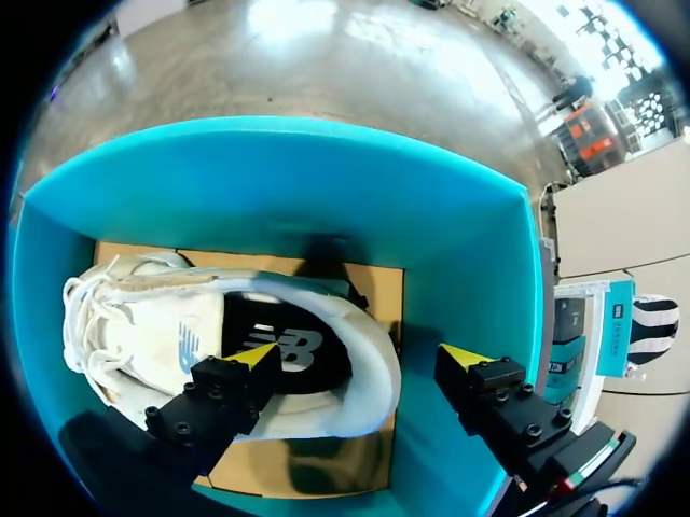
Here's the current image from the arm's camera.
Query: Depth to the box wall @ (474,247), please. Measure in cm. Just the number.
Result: 11.5
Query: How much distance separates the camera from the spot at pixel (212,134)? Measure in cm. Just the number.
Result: 5.2
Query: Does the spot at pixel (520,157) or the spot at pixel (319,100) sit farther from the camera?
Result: spot at pixel (520,157)
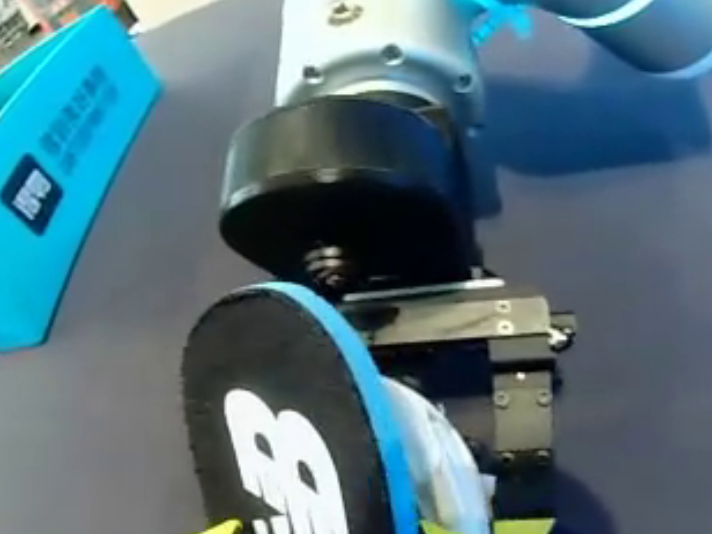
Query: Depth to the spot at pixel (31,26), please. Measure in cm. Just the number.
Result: 460.8
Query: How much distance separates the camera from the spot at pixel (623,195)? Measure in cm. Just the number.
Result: 25.9
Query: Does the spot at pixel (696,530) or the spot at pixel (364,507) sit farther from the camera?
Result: spot at pixel (696,530)
